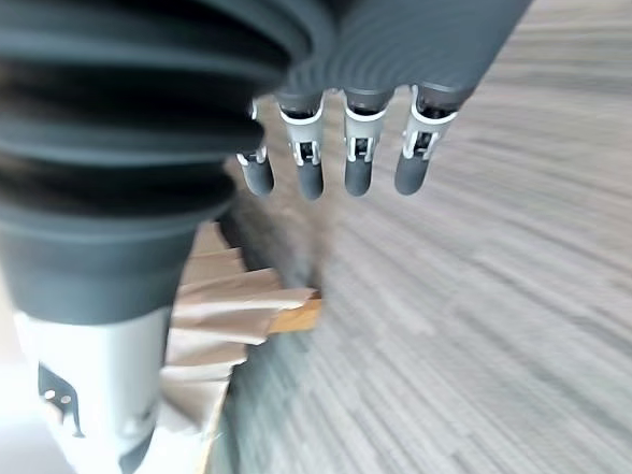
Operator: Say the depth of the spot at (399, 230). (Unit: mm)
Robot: 887
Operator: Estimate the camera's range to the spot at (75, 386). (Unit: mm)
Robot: 64
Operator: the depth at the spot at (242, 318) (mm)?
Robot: 993
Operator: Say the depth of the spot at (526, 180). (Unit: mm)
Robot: 641
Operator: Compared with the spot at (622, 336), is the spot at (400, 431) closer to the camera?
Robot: no
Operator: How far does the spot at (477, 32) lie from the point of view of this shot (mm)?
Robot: 68
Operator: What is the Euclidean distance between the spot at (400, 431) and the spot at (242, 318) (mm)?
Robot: 513
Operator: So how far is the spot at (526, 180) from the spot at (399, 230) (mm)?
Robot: 311
